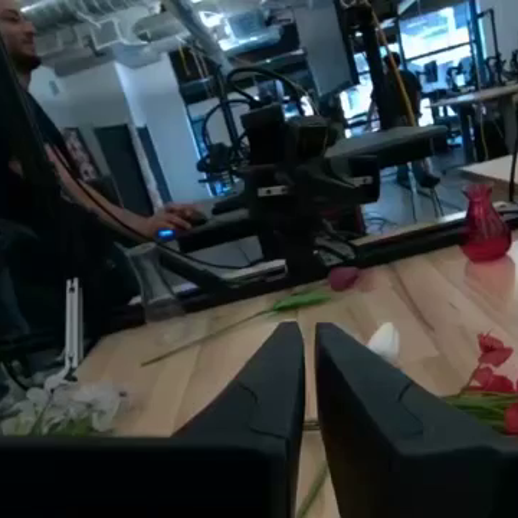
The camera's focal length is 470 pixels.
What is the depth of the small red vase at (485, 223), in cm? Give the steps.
True size ≈ 5.4 cm
Edges: (467, 222), (508, 225)
Size in pixels = √((508 − 467)² + (225 − 222)²) = 41 px
Distance from the camera = focal length × true size / size in pixels = 470 × 5.4 / 41 = 61.9 cm
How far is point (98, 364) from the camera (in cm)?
68.0
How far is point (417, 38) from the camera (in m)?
4.734
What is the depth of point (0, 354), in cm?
81.5
